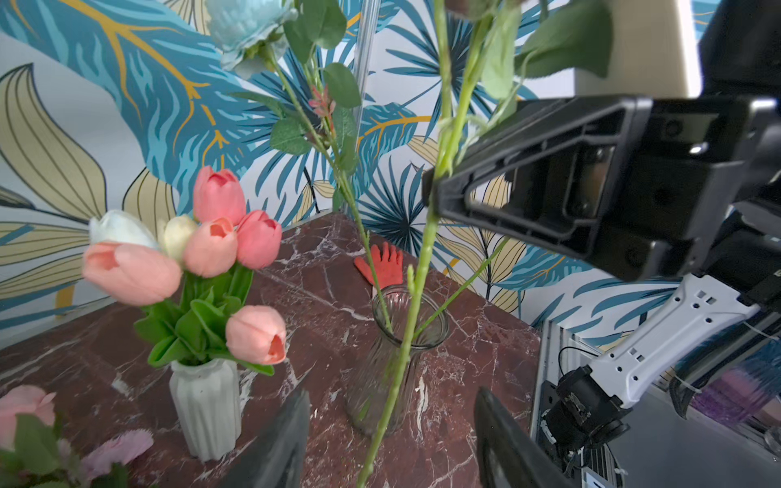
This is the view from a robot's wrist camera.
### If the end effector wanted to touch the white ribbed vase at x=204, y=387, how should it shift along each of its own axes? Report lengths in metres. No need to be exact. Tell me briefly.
It's 0.19 metres left, 0.16 metres down and 0.12 metres forward.

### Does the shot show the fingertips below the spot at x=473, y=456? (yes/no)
No.

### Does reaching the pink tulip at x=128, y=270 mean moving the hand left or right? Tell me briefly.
Left, as far as I can tell.

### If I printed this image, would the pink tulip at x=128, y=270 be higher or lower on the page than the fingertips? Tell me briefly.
In the image, the pink tulip at x=128, y=270 appears higher than the fingertips.

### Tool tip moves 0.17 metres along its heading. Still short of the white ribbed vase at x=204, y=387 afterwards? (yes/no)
no

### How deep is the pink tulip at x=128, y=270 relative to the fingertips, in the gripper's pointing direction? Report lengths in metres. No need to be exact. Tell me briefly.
I'd say 0.07 metres.

